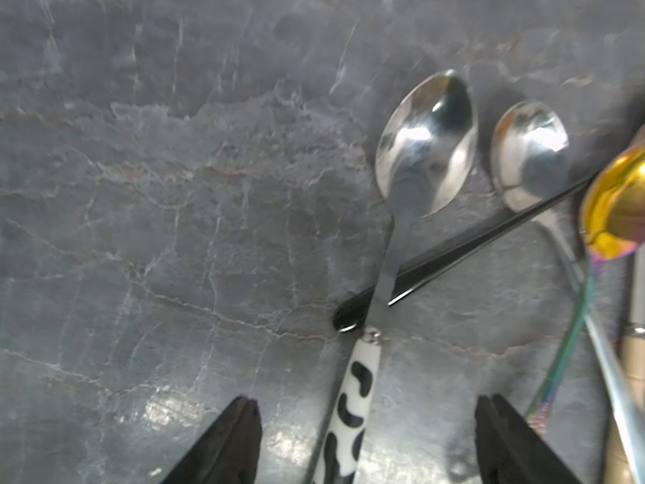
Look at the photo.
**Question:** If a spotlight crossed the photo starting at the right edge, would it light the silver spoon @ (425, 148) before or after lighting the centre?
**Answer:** Before.

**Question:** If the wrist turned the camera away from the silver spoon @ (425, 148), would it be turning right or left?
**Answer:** Left.

